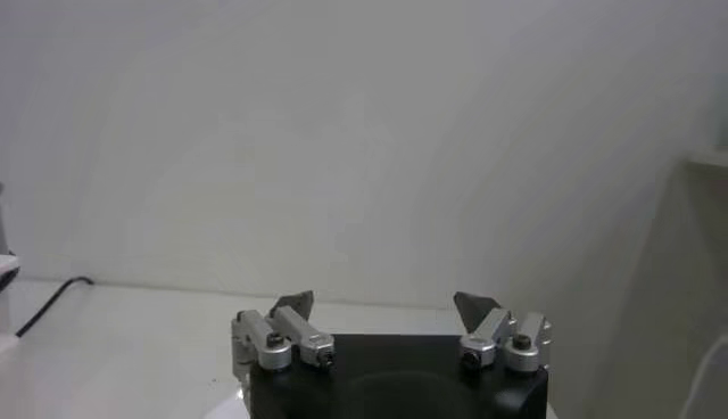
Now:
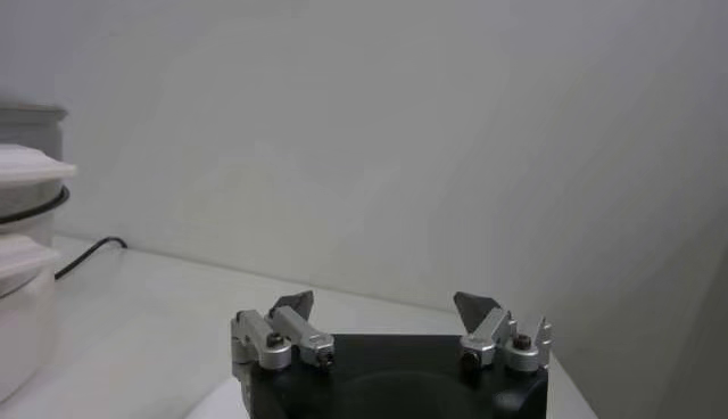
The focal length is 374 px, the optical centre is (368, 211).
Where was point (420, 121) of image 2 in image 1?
[366, 135]
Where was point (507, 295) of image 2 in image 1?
[465, 288]
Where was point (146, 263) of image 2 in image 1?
[116, 298]
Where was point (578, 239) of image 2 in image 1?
[524, 231]
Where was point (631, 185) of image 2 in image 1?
[568, 176]
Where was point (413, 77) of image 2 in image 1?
[355, 94]
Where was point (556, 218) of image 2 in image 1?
[503, 213]
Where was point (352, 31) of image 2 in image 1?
[289, 53]
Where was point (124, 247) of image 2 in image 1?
[91, 284]
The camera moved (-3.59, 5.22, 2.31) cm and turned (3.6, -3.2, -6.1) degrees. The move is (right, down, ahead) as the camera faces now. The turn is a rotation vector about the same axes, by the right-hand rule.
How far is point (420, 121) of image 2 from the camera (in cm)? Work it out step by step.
Match in image 1: (366, 135)
Lens distortion: small
With the camera's turn undone = (366, 135) rotated by (-3.6, 3.2, 6.1) degrees = (394, 160)
Parallax in y = 160 − 121 = 39 px
Pixels from centre = 160 − 211 = -51 px
Depth = (focal length × move down − pixels from centre × move ahead) ÷ parallax = (374 × 5.22 − (-51) × 2.31) ÷ 39 = (1952.28 − (-117.81)) ÷ 39 = 2070.09 ÷ 39 = 53.1 cm
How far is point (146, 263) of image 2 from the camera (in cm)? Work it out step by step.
Match in image 1: (116, 298)
Lens distortion: small
With the camera's turn undone = (116, 298) rotated by (-3.6, 3.2, 6.1) degrees = (133, 294)
Parallax in y = 294 − 263 = 31 px
Pixels from centre = 294 − 211 = 83 px
Depth = (focal length × move down − pixels from centre × move ahead) ÷ parallax = (374 × 5.22 − 83 × 2.31) ÷ 31 = (1952.28 − 191.73) ÷ 31 = 1760.55 ÷ 31 = 56.8 cm
